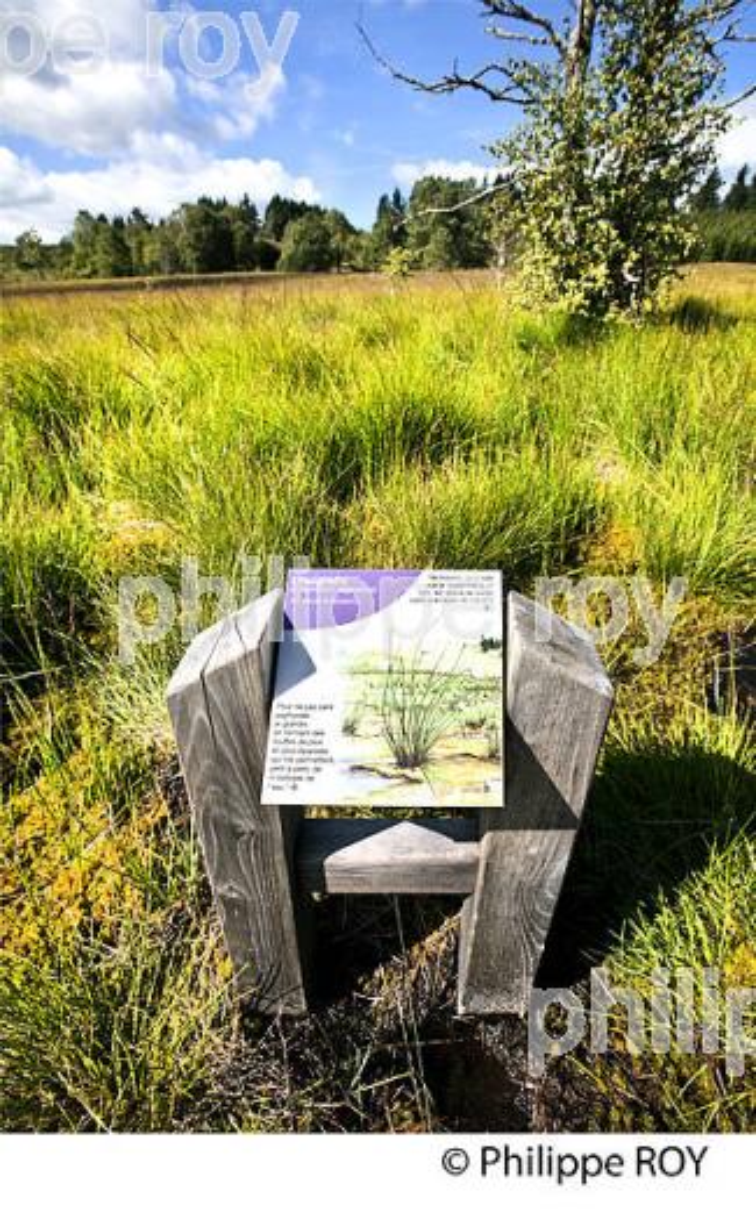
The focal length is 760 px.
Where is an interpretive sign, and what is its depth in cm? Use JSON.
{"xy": [389, 691], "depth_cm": 92.0}
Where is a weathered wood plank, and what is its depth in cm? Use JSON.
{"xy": [533, 807], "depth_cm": 99.9}
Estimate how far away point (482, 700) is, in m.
0.908
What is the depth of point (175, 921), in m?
1.367
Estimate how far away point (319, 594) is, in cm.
97.0
